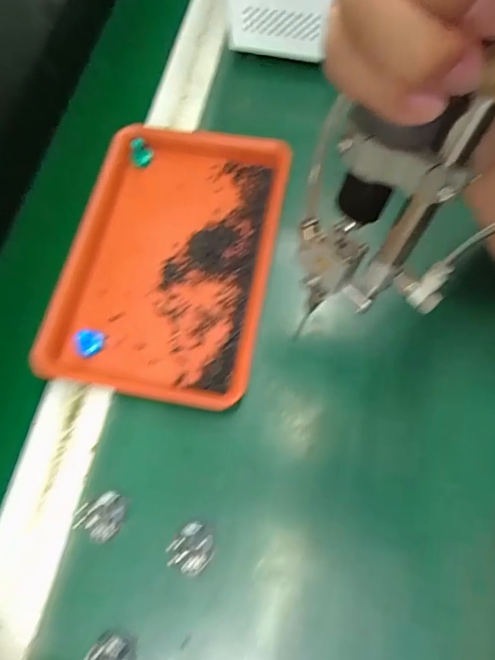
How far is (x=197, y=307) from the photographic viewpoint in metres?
0.350

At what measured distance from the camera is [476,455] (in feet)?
1.143

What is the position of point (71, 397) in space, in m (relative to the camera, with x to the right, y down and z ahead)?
(-0.132, 0.051, 0.331)

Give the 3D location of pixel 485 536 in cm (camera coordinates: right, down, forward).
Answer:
(17.3, 15.0, 32.1)

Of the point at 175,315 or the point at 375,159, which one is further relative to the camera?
the point at 175,315

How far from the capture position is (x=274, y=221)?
1.203 ft

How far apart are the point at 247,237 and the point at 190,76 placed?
20.8 cm

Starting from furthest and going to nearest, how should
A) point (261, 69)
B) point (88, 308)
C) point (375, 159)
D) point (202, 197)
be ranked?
point (261, 69) > point (202, 197) > point (88, 308) > point (375, 159)

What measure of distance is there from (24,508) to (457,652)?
0.973 feet

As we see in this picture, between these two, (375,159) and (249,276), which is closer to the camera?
(375,159)

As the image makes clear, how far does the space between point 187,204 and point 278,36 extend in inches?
7.34

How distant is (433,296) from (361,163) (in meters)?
0.073

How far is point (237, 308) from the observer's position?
0.349 m

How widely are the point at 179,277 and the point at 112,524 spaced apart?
0.188m

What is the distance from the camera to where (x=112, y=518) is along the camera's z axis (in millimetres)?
294

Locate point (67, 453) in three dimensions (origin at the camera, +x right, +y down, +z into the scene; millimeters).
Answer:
(-130, 89, 319)

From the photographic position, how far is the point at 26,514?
0.300 m

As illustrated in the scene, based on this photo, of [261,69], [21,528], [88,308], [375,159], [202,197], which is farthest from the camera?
[261,69]

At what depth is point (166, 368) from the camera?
1.096 feet

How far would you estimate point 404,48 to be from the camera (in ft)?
0.428

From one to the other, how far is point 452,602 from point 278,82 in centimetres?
46.1

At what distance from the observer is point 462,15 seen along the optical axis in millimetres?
125
